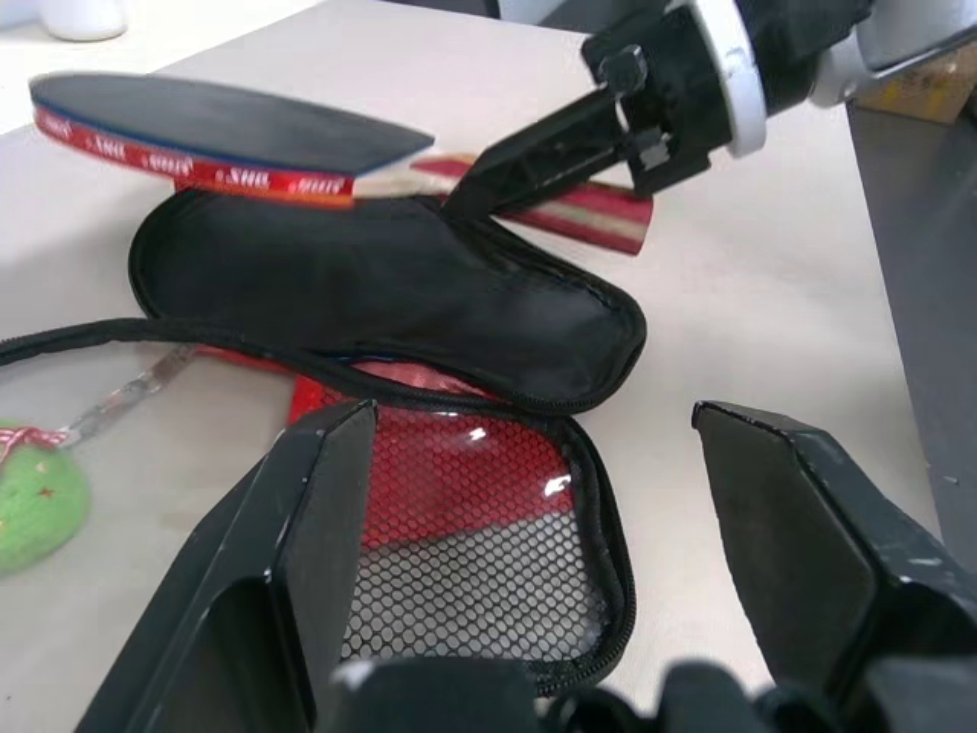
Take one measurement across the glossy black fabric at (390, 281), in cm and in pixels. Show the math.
Real size ≈ 26.1 cm
Edge pixels: (145, 222), (642, 343)
Size in the image = sqrt((642 - 145)^2 + (343 - 222)^2) = 512 px
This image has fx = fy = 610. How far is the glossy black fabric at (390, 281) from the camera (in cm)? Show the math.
Depth = focal length * real size / size in the image = 610 * 26.1 / 512 = 31.1 cm
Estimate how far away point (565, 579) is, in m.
0.20
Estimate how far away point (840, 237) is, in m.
0.36
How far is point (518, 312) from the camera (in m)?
0.29
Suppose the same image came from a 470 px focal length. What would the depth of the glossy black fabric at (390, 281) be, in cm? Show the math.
Depth = focal length * real size / size in the image = 470 * 26.1 / 512 = 24.0 cm
